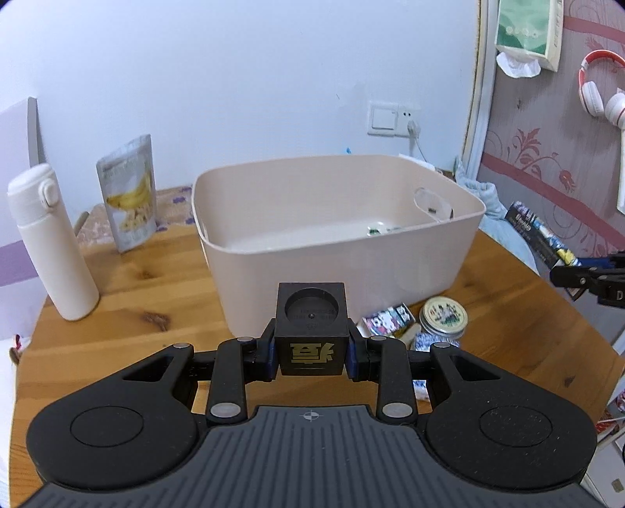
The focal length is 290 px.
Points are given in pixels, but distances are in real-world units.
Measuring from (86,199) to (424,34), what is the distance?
945mm

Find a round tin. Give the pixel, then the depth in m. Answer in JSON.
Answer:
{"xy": [443, 315], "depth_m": 0.278}

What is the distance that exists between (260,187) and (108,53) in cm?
46.2

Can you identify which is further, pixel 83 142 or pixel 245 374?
pixel 83 142

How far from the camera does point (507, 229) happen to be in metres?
0.615

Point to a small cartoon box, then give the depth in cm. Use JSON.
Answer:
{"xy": [387, 321], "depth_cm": 26.7}

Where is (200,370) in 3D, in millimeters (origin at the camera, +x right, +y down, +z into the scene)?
(-39, 40, 90)

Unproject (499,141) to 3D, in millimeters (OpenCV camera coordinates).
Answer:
(591, -359, 725)

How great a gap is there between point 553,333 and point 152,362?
0.420 metres

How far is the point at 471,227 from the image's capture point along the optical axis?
26.3 centimetres

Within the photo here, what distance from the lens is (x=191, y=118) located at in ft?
1.714

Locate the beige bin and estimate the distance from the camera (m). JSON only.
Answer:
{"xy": [340, 250], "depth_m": 0.207}

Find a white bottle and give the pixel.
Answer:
(51, 246)

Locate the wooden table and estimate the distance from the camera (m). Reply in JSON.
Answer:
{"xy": [137, 297], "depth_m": 0.307}

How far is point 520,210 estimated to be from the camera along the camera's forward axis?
0.228m

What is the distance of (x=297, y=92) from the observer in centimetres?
57.8

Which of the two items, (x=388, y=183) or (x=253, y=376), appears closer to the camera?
(x=253, y=376)

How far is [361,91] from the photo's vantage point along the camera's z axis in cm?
62.6

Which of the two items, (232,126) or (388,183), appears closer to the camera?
(388,183)

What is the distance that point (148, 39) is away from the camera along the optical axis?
0.387m

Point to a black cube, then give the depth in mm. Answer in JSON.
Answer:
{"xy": [311, 328], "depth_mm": 116}

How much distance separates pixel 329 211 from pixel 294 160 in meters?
0.098

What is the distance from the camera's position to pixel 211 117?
0.539 metres
